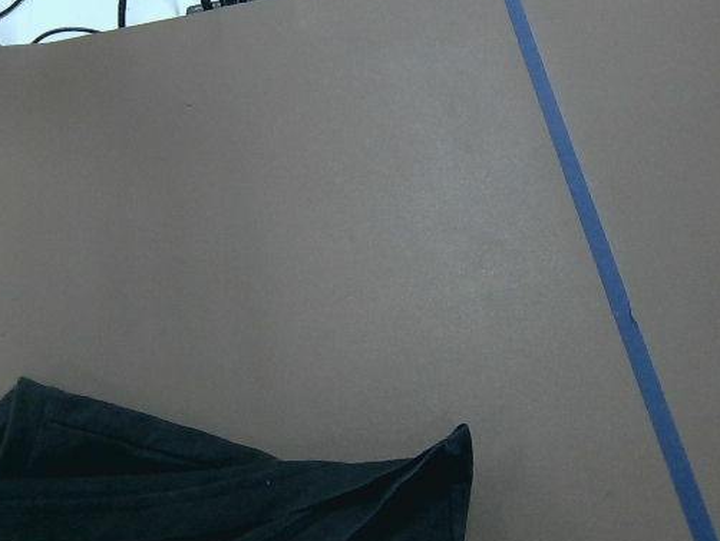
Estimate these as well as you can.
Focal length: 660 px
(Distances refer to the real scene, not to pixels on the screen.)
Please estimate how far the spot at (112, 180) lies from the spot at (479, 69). Straight line: 234 millimetres.
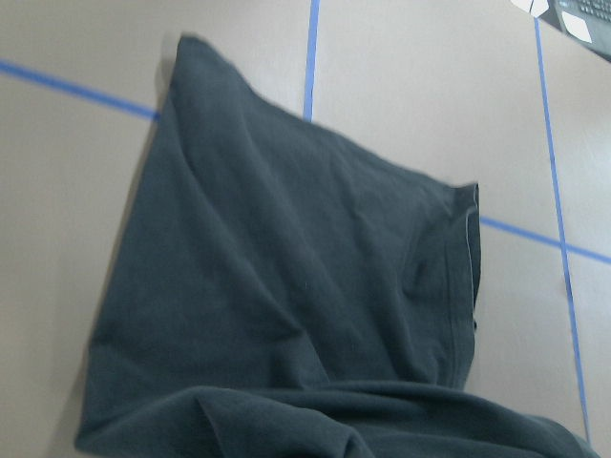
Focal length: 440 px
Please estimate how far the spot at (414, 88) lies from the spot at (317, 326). Straight line: 329 millimetres.
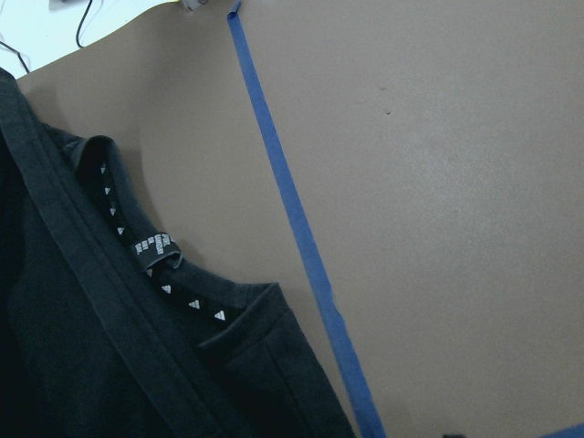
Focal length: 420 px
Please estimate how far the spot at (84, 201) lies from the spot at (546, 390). Straight line: 277 millimetres.
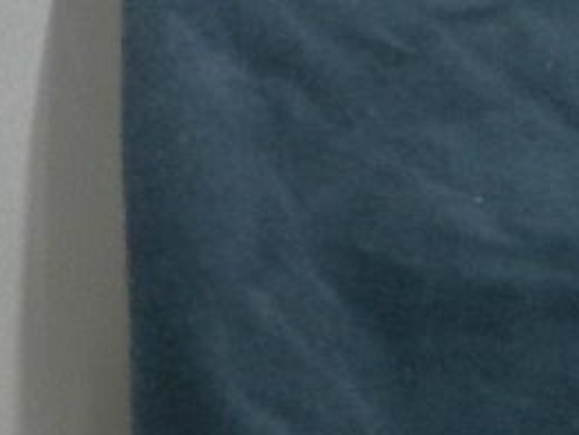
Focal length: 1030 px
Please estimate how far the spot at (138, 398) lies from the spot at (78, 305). Straight line: 19 millimetres.
